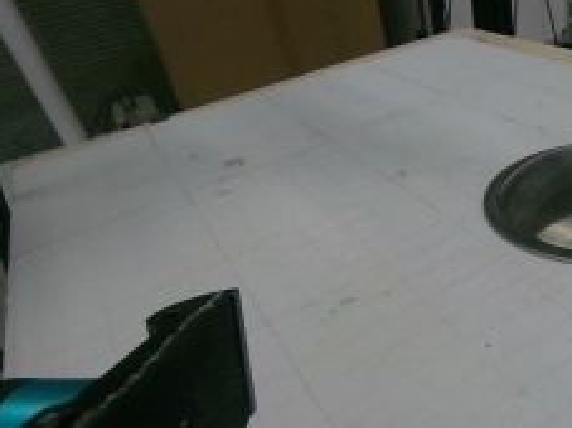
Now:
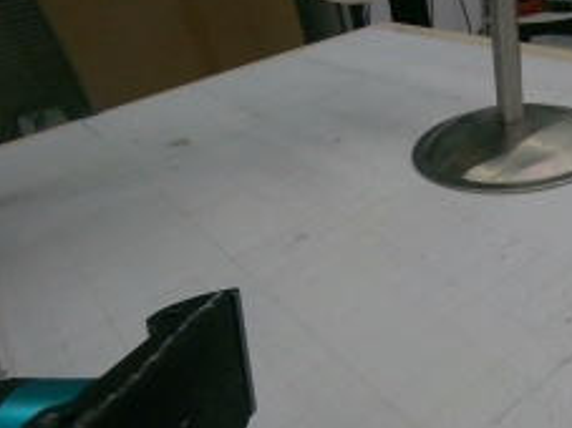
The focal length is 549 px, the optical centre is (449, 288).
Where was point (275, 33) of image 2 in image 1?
[355, 30]
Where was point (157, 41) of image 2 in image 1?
[241, 34]
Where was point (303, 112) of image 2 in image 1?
[368, 133]
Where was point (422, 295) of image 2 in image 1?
[482, 406]
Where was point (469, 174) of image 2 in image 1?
[549, 233]
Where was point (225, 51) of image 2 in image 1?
[305, 46]
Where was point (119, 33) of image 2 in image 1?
[206, 26]
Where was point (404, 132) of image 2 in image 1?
[477, 168]
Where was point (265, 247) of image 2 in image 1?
[305, 310]
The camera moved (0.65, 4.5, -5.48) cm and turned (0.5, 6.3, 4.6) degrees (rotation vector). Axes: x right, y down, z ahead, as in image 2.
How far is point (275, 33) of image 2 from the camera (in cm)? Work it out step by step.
In image 1: (355, 30)
Lens distortion: small
Without the rotation = (355, 30) rotated by (-0.5, -6.3, -4.6) degrees = (271, 40)
Parallax in y = 40 - 33 = 7 px, too small to triangulate
Depth by eye ~ 187.6 cm
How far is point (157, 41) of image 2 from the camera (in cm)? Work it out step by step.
In image 1: (241, 34)
Lens distortion: small
Without the rotation = (241, 34) rotated by (-0.5, -6.3, -4.6) degrees = (149, 48)
Parallax in x = 149 - 157 = -8 px, too small to triangulate
Depth by eye ~ 168.9 cm
